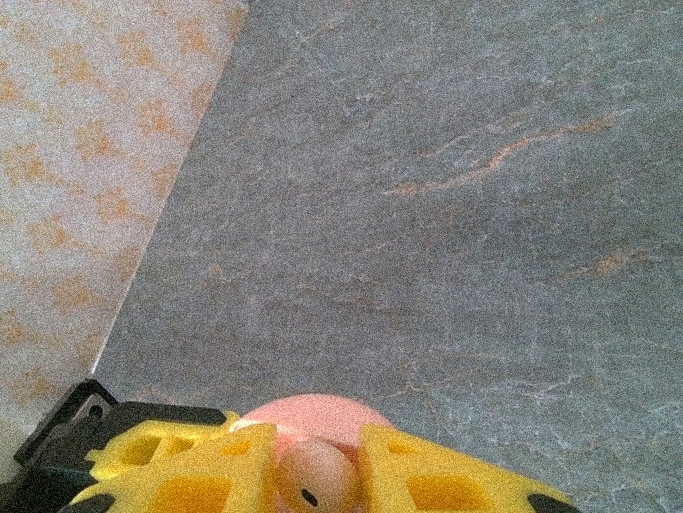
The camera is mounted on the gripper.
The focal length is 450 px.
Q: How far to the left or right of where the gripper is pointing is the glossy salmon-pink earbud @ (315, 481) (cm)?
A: 0.1 left
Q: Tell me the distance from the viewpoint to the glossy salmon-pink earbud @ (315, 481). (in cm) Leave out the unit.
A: 8.4
